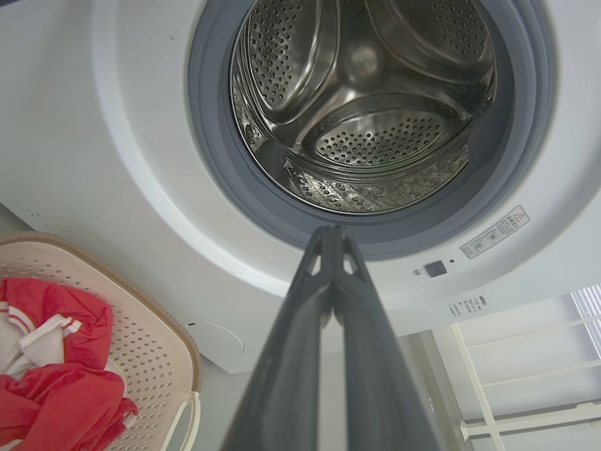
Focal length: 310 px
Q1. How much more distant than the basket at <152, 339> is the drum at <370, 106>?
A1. 210mm.

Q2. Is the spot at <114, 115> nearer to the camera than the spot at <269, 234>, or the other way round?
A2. The spot at <114, 115>.

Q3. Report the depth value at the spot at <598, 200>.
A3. 268mm.

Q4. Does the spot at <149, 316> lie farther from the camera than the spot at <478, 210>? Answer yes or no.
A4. Yes.

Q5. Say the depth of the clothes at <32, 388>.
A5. 366mm.

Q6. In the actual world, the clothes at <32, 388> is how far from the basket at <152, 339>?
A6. 133mm.

